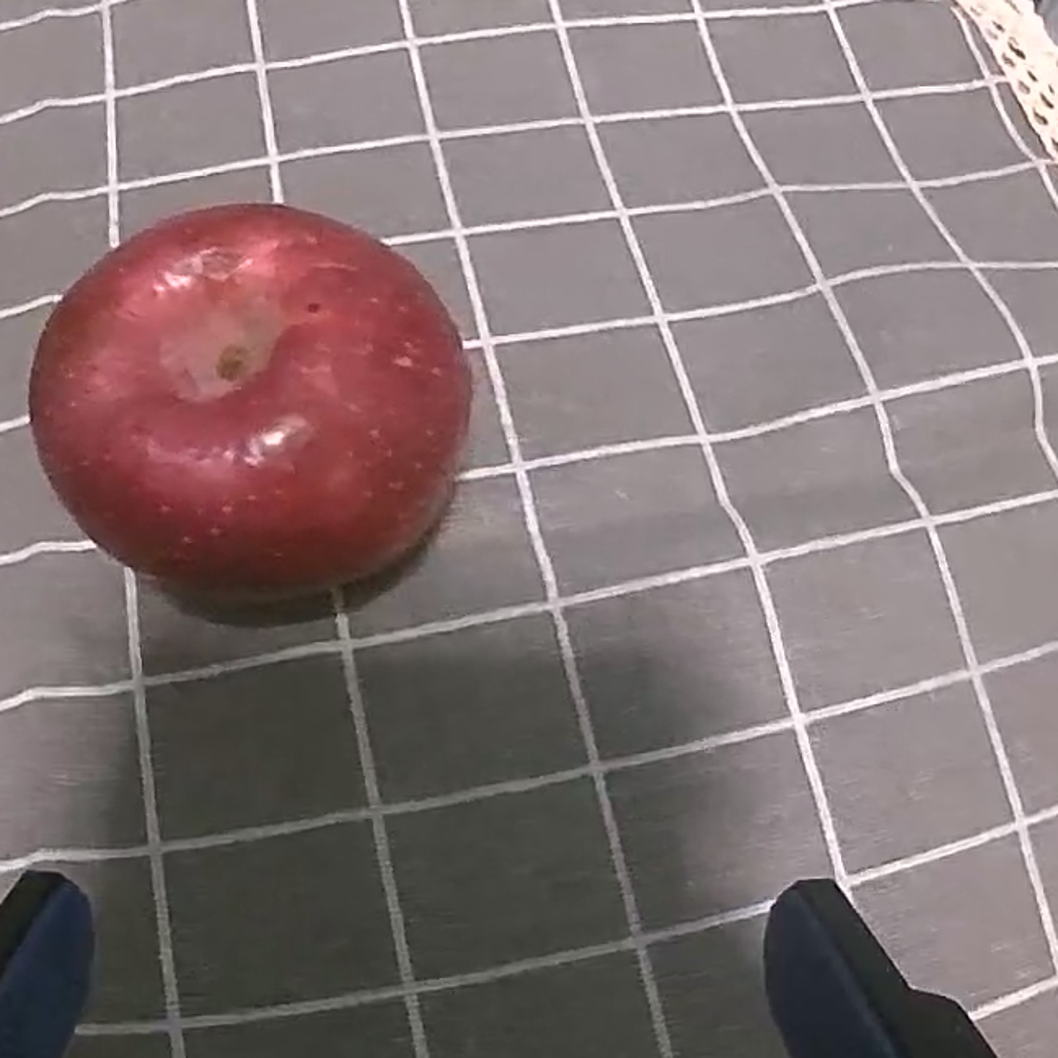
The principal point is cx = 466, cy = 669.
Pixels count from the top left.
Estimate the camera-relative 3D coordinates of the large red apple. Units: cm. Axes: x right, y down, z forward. (-2.6, -3.4, 14.3)
